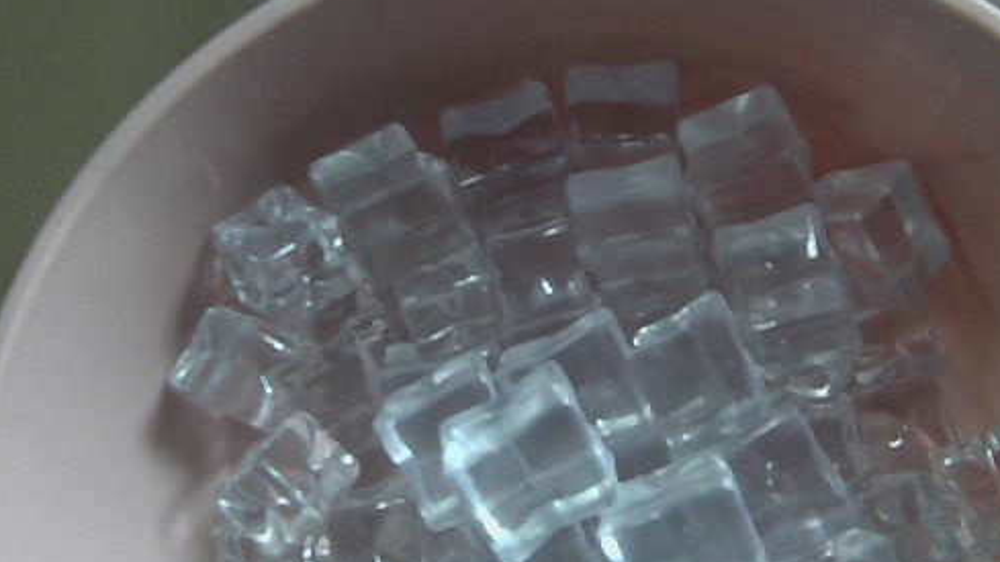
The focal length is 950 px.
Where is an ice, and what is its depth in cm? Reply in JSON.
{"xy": [530, 464], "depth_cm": 17.8}
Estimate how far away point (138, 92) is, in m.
0.24
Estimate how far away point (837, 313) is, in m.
0.18
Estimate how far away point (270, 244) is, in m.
0.18
